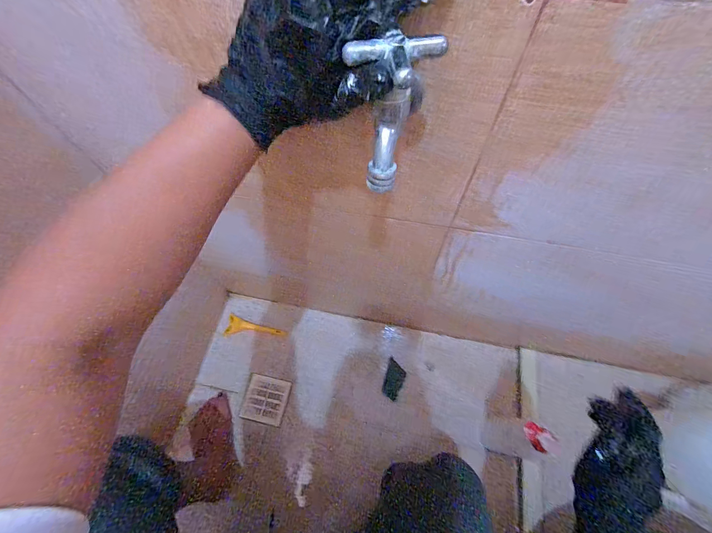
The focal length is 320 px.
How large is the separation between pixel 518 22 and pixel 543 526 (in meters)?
0.81

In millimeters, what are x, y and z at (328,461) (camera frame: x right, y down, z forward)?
(-60, 434, 717)

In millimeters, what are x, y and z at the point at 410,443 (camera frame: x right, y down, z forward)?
(123, 396, 722)

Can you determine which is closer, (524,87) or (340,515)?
(524,87)

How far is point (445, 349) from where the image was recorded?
78.7 cm

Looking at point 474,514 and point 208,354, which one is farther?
point 208,354

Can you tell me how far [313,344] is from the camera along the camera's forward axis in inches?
31.79

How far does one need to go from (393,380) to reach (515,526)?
0.35 metres

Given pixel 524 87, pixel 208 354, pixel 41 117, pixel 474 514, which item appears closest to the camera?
pixel 524 87

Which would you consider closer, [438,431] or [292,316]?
[438,431]

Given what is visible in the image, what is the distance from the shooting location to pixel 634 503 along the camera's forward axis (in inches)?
22.95

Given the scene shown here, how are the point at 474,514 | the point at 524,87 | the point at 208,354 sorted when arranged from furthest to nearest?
the point at 208,354
the point at 474,514
the point at 524,87

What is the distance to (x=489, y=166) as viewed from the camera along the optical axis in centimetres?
31.0

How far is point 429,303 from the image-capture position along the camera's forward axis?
31.04 inches

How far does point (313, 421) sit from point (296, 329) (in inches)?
8.60

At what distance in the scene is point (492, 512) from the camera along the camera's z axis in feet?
2.14

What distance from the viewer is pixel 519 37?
0.21m

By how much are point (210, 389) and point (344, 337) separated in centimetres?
33.2

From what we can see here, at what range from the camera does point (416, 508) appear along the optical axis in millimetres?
678

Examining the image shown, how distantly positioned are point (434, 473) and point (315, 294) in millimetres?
485

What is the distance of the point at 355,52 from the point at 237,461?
790mm

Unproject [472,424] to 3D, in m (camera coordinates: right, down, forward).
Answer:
(0.262, 0.353, 0.724)

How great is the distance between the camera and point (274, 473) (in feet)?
2.29
